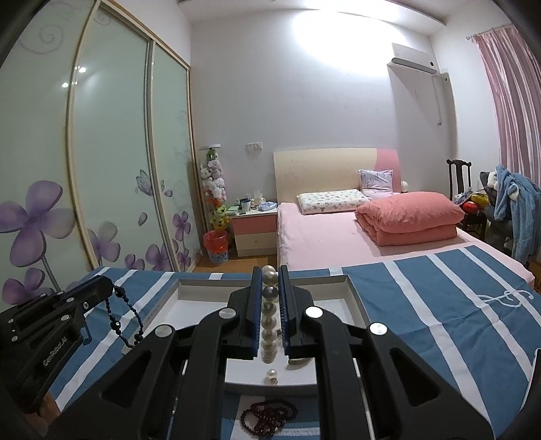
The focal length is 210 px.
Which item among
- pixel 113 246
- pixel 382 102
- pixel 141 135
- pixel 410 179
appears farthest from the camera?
pixel 410 179

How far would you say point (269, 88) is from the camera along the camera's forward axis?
1.996m

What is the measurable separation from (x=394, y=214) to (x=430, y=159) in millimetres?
1875

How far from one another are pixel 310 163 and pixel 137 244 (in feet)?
5.888

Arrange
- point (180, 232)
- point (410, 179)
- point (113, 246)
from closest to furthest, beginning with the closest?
1. point (113, 246)
2. point (180, 232)
3. point (410, 179)

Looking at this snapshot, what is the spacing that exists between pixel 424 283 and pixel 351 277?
157 millimetres

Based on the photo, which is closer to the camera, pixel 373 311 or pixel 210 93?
pixel 373 311

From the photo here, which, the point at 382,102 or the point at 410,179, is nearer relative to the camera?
the point at 382,102

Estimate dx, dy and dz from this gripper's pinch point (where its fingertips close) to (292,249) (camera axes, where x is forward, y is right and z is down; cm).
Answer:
(111.9, 13.4, 14.2)

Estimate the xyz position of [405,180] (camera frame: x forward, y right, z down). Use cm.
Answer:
(217.7, 168.7, -49.0)

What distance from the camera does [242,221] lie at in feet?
6.700

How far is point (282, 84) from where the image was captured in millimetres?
1975

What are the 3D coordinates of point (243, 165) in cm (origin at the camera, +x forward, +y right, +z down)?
(224.1, -30.1, -60.5)

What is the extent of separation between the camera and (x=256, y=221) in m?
2.030

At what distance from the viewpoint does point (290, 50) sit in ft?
6.037

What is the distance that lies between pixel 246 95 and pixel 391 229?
1.991 metres

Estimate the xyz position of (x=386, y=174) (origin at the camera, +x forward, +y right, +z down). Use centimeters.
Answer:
(203.2, 128.8, -50.9)

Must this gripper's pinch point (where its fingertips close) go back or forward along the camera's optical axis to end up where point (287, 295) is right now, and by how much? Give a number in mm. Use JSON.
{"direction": "back", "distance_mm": 37}

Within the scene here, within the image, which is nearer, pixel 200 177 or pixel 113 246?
pixel 113 246

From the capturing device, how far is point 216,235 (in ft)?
6.957

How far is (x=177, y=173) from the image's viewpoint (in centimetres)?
181.0

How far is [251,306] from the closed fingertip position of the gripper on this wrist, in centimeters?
4.5

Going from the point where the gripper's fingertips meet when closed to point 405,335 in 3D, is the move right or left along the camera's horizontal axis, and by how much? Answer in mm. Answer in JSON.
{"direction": "right", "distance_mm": 190}

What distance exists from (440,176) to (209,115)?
308.3 cm

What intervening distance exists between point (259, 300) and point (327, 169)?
221.5 cm

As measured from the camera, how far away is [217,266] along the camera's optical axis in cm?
199.9

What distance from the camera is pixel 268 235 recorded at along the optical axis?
206.0 cm
